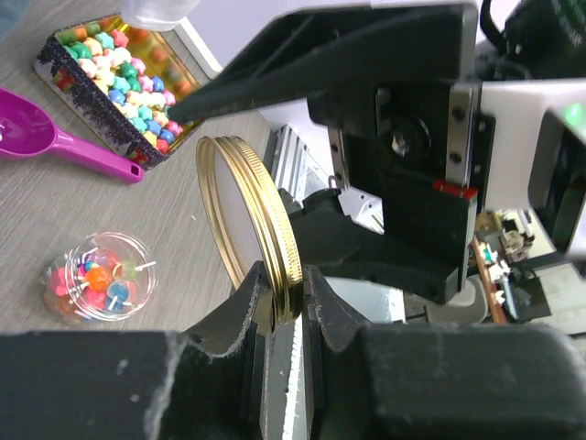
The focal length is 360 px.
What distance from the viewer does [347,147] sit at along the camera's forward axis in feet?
0.708

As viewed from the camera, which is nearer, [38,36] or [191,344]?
[191,344]

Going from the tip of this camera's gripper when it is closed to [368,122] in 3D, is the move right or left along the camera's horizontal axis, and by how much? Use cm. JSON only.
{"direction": "right", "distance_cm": 4.0}

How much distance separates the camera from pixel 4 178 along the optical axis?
334 mm

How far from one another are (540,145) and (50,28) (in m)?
0.527

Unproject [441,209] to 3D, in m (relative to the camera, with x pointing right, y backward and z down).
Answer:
(0.070, -0.171, -0.006)

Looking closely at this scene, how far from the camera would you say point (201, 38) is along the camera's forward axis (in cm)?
71.7

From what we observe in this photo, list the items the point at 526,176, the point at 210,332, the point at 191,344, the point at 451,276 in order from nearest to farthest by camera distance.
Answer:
the point at 191,344
the point at 210,332
the point at 526,176
the point at 451,276

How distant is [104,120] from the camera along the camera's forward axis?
1.356ft

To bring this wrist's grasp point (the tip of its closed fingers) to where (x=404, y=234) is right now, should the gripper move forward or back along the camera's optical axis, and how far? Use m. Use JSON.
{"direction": "forward", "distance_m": 0.049}

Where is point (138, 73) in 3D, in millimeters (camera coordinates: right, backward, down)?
(-218, -502, -208)

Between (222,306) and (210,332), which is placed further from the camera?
(222,306)

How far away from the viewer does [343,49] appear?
0.133 meters

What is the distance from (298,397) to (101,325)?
1.073 ft

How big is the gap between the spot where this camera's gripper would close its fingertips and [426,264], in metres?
0.079

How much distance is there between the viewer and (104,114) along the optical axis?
1.337 feet

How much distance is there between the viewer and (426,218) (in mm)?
180

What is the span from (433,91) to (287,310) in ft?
0.378

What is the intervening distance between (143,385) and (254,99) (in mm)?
132

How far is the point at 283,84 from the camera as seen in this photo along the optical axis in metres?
0.143

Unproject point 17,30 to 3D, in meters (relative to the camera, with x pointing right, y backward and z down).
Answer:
(-0.306, -0.396, -0.212)

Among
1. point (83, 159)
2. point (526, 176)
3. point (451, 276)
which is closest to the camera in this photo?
point (526, 176)

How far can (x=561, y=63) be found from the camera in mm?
163

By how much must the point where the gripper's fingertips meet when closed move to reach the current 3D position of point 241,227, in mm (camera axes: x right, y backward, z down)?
(-20, -13, -16)

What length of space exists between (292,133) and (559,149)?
764 mm

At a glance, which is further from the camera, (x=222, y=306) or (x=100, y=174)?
(x=100, y=174)

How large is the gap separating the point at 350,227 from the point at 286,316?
4.13 inches
